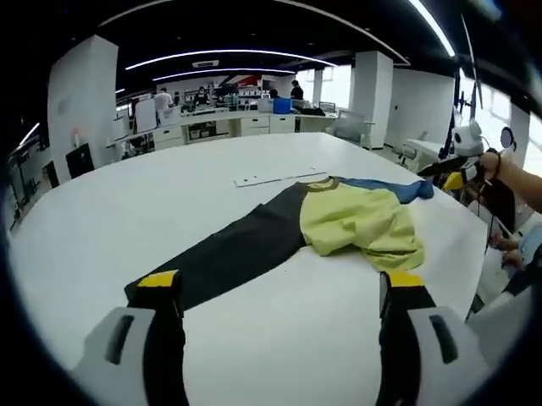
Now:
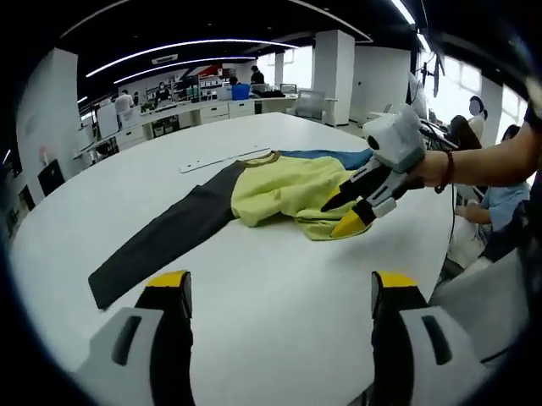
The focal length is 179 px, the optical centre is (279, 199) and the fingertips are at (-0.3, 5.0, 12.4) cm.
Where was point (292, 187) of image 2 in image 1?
[360, 219]
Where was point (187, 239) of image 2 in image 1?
[259, 262]
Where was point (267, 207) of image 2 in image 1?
[341, 238]
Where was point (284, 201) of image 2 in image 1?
[358, 234]
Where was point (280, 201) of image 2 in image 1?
[354, 234]
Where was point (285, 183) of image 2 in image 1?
[350, 214]
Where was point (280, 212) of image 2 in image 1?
[352, 244]
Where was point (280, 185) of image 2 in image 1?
[346, 215]
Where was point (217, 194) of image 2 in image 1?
[283, 216]
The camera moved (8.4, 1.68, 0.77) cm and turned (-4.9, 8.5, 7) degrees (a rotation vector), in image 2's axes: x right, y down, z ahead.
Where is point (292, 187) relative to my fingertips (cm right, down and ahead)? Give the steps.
In image 1: (360, 219)
Lens distortion: too large to triangulate
Estimated depth ≈ 29.2 cm
Right of the camera = (x - centre x) · depth / focal length = (292 - 279) · 29.2 / 179 = 2.1 cm
Down from the camera = (y - centre y) · depth / focal length = (187 - 199) · 29.2 / 179 = -2.0 cm
Offset = (right, down, depth) - fingertips = (2.1, -2.0, 29.2) - (-0.3, 5.0, 12.4) = (2.4, -7.0, 16.8) cm
Between the fingers? no
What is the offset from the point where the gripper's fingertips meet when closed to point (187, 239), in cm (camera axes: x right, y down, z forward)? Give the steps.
In image 1: (259, 262)
Lens distortion: too large to triangulate
Estimated depth ≈ 25.1 cm
Right of the camera ≈ -14.4 cm
Down from the camera ≈ 6.4 cm
Offset = (right, down, depth) - fingertips = (-14.4, 6.4, 25.1) - (-0.3, 5.0, 12.4) = (-14.1, 1.4, 12.7) cm
Between the fingers? no
